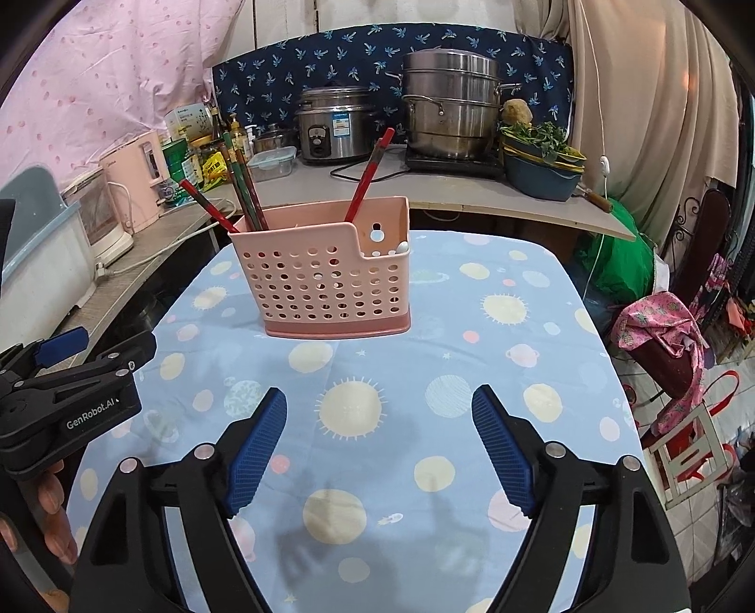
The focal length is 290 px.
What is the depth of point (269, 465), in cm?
23.4
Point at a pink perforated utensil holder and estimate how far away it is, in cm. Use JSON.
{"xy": [325, 278], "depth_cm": 29.4}
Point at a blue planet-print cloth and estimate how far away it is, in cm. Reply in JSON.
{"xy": [401, 425], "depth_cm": 26.2}
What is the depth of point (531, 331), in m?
0.336
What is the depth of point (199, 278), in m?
0.476
